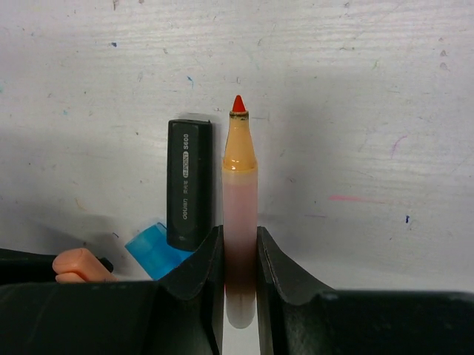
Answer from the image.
| gripper opening for the black marker at pixel <189, 186> | 2.5 cm |
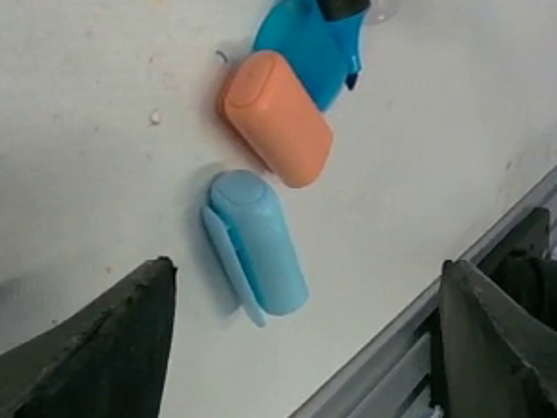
| gripper opening for the blue cap at pixel <241, 211> | 2.0 cm |
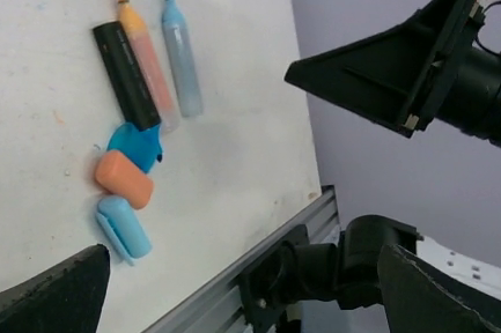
| gripper opening for the orange cap at pixel <118, 174> | 2.2 cm |
